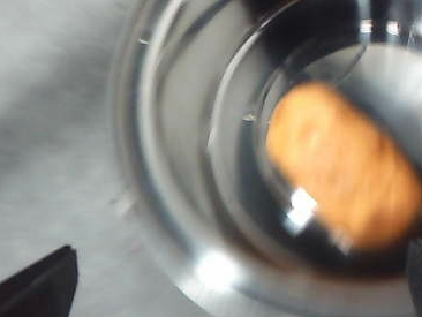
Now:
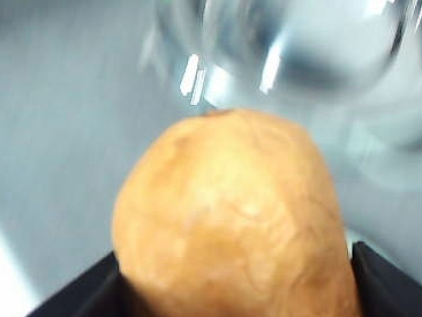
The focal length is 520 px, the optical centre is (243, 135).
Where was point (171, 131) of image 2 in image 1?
moved
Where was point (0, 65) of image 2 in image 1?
[8, 211]
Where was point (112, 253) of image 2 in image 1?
on the gripper
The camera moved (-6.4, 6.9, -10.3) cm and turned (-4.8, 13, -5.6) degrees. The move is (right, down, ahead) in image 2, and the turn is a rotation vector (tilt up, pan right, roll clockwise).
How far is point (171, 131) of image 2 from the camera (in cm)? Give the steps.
In image 1: it moved, so can't triangulate
Depth ≈ 11.2 cm
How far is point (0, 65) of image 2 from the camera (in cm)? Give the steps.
In image 1: (8, 211)
Lens distortion: small
Without the rotation = (8, 211) rotated by (4.8, -13, 5.6) degrees = (-156, 142)
Shift in x = -156 - 0 = -156 px
Pixels from centre = -156 - 243 = -399 px
Depth = (focal length × move right - pixels from centre × move ahead) / shift = (520 × (-6.4) - (-399) × (-10.3)) / (-156) = (-3328 - 4109.7) / (-156) = -7437.7 / (-156) = 47.7 cm
